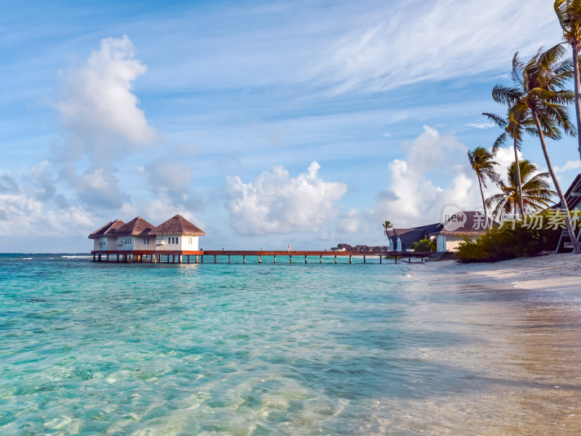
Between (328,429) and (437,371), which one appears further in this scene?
(437,371)

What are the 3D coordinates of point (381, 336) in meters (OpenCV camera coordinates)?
(1.45, 1.89, 6.58)

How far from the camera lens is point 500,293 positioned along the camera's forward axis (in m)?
12.0

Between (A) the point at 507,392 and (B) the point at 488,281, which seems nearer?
(A) the point at 507,392

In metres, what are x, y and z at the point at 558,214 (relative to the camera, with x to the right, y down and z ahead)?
(14.21, -0.19, 21.78)

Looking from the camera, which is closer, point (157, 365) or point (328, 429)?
point (328, 429)

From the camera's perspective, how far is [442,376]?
13.9 feet

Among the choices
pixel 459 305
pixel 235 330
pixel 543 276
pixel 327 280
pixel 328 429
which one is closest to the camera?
pixel 328 429

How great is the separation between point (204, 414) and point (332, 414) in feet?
3.70

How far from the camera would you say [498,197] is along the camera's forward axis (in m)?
35.3

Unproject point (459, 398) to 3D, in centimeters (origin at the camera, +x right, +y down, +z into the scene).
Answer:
(146, 155, 356)

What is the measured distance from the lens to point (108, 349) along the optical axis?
635 centimetres

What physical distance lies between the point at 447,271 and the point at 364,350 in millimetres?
21692

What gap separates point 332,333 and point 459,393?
3.53 metres

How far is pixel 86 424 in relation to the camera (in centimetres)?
352

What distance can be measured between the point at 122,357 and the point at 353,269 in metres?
32.4

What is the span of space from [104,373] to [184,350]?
1.32 meters

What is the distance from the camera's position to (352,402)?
12.0 ft

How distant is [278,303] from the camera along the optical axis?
11.9 m

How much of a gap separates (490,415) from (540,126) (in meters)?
21.2

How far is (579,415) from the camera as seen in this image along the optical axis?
2.95m

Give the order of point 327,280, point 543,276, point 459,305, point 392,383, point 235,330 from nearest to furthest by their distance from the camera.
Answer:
point 392,383, point 235,330, point 459,305, point 543,276, point 327,280

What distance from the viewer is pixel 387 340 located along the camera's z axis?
20.7 ft
